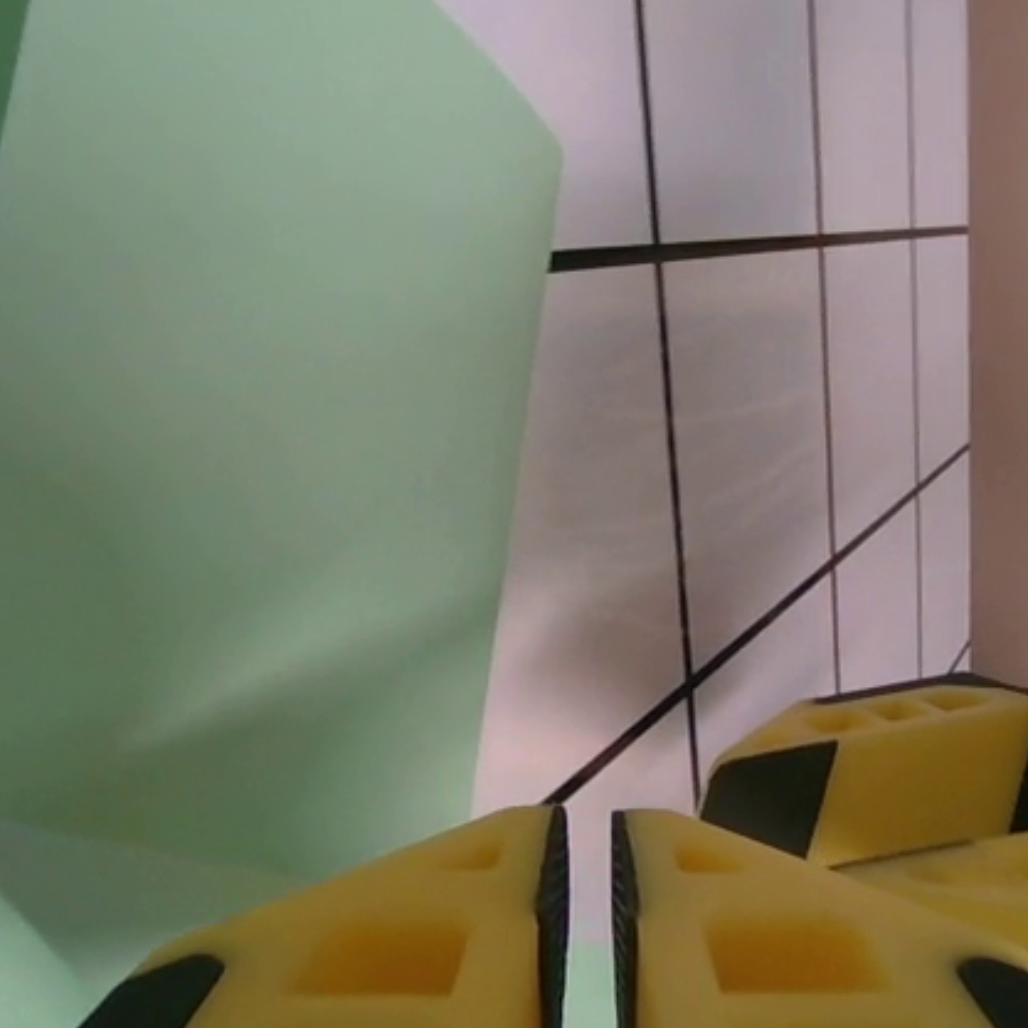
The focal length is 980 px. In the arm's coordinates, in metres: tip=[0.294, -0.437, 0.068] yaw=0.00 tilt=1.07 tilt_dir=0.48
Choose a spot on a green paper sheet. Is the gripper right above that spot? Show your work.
Green paper sheet: at (232, 316)
Where the gripper would land: (216, 755)
Error right in the image ≈ 0.002 m
Error up in the image ≈ 0.056 m
Image right, in the arm's axes = (cos(yaw), sin(yaw)) = (cos(0.00), sin(0.00)) = (1.000, 0.000)
Image up, in the arm's axes = (-sin(yaw), cos(yaw)) = (0.000, 1.000)
Move = error right × image right + error up × image up = 0.002 × (1.000, 0.000) + 0.056 × (0.000, 1.000) = (0.002, 0.056) m
New position = tip + move = (0.294, -0.437) + (0.002, 0.056) = (0.296, -0.381) m
Length of the move = √(0.002² + 0.056²) = 0.056 m
Lined up (within 0.02 m)? 0.056 ≥ 0.02, so no
